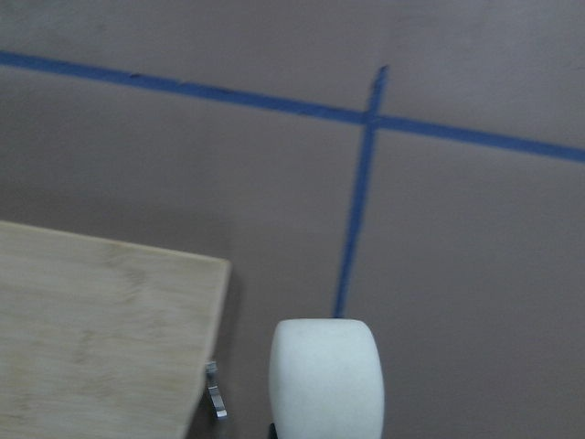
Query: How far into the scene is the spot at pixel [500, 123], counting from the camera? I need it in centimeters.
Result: Depth: 30.0cm.
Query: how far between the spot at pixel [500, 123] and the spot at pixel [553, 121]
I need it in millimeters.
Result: That's roughly 39mm.
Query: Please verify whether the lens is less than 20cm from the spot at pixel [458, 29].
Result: No
